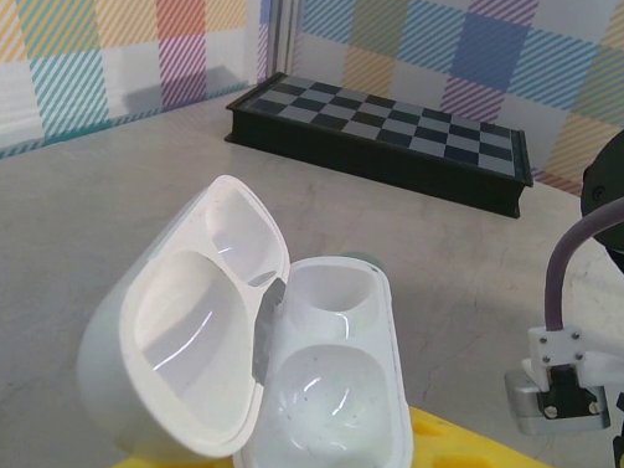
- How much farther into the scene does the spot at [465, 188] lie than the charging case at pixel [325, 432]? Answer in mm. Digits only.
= 482
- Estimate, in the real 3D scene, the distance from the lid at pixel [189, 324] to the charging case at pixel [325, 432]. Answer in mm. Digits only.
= 22
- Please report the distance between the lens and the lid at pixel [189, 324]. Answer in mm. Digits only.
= 61
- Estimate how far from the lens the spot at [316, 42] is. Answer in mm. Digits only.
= 826
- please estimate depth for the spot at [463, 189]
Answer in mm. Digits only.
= 543
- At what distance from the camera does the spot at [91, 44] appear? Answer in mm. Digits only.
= 569
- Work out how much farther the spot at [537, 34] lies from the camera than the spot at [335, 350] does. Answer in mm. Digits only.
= 570
